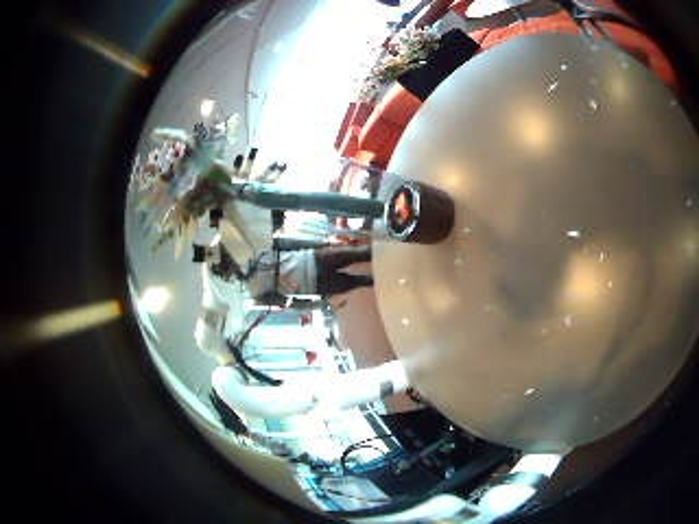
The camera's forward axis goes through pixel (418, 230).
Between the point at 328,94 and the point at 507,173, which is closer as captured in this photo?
the point at 507,173

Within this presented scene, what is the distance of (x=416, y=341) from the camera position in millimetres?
349

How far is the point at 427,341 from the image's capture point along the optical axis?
1.057 ft

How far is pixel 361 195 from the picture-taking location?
0.207 meters

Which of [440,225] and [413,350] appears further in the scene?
[413,350]

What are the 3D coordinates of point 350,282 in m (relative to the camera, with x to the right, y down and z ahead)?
(-0.527, 0.397, 1.161)

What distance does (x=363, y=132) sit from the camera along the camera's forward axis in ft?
4.663

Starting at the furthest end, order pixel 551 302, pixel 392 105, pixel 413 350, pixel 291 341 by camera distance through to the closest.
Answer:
pixel 291 341
pixel 392 105
pixel 413 350
pixel 551 302

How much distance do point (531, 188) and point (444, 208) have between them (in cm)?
14.8

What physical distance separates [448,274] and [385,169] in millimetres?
1851

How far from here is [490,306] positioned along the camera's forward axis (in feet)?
0.756

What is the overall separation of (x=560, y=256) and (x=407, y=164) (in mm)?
433

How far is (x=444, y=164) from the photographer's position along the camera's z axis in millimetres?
346

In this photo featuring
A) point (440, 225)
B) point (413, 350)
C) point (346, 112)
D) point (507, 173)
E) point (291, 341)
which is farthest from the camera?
point (346, 112)

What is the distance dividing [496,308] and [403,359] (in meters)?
0.328

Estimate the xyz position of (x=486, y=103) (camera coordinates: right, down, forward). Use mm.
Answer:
(137, -262, 269)

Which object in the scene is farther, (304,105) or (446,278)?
(304,105)

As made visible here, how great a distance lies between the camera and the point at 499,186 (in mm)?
244

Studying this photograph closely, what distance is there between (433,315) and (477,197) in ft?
0.823

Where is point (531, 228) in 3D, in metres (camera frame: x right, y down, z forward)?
(0.155, -0.004, 0.199)

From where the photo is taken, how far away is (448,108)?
0.354 meters

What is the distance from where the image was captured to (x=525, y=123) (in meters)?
0.208

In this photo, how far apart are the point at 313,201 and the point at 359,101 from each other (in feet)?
16.291
